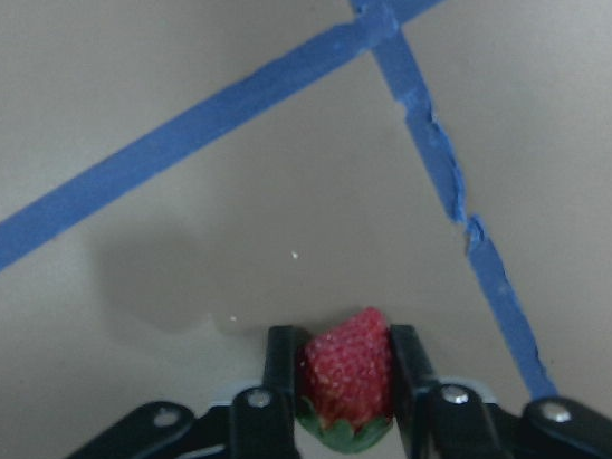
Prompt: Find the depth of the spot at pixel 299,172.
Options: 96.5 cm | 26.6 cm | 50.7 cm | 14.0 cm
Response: 14.0 cm

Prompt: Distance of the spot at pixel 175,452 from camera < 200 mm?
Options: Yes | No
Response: Yes

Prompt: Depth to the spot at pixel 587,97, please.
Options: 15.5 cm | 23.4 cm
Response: 15.5 cm

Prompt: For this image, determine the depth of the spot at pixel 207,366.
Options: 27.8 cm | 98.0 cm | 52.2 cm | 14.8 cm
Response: 14.8 cm

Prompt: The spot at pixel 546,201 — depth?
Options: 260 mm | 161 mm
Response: 161 mm

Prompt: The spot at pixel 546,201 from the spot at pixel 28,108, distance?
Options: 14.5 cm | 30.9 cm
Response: 14.5 cm

